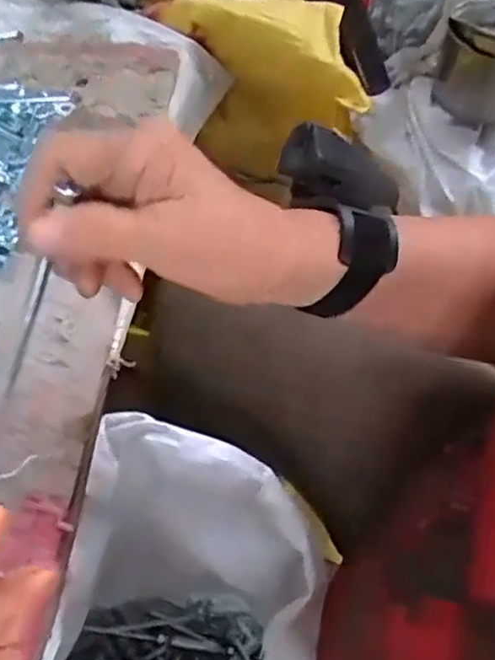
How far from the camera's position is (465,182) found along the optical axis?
79.3 centimetres

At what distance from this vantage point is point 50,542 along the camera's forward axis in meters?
0.359

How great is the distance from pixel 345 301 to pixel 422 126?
0.571 meters

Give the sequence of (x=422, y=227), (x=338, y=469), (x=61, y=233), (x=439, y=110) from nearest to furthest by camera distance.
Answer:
(x=61, y=233), (x=422, y=227), (x=338, y=469), (x=439, y=110)

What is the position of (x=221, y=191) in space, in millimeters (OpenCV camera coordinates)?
(-12, -63, 302)

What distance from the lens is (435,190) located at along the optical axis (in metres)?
0.805

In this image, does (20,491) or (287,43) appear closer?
(20,491)

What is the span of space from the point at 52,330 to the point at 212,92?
1.083ft

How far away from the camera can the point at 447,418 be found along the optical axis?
19.56 inches

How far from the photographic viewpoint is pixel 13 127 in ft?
1.763

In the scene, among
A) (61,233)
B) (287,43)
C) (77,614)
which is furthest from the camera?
(287,43)

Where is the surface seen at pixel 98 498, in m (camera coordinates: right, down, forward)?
(-0.100, 0.113, 0.467)

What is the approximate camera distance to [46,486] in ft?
1.214

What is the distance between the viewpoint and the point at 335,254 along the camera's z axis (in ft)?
1.074

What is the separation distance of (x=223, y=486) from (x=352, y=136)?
531 mm

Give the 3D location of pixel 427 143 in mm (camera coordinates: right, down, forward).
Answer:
(225, -233, 819)

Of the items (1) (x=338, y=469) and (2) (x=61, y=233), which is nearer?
(2) (x=61, y=233)

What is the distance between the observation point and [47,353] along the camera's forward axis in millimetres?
419

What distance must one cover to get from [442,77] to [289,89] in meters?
0.326

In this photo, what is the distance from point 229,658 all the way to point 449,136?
0.650m

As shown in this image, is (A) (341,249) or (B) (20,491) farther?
(B) (20,491)

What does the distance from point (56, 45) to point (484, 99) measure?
0.552m

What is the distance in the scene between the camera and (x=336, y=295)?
13.67 inches
